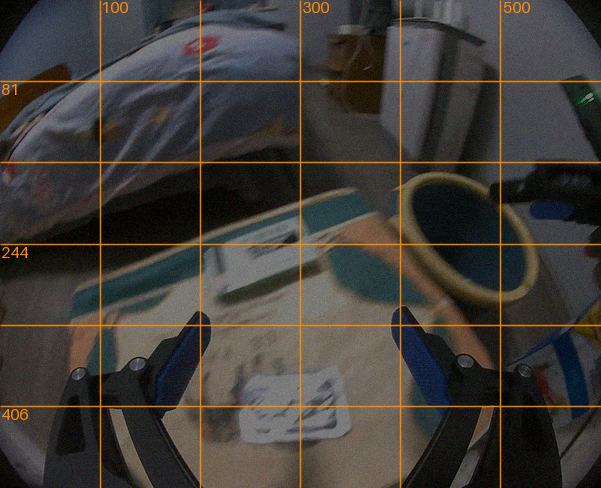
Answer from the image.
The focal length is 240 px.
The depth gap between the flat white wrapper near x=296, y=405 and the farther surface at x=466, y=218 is 21.4 cm.
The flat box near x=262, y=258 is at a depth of 28.0 cm.
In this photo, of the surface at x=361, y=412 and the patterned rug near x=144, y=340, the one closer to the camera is the surface at x=361, y=412.
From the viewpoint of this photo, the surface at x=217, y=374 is 21.3 cm away.
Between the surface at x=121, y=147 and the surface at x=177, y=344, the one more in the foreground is the surface at x=177, y=344.
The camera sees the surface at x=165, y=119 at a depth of 36.7 cm.
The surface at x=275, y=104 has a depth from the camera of 35.4 cm.
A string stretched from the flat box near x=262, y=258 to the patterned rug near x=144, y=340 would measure 18.3 cm.
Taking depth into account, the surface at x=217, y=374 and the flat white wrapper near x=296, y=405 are 8.9 cm apart.
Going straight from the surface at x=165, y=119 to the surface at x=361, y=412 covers 54.5 cm.
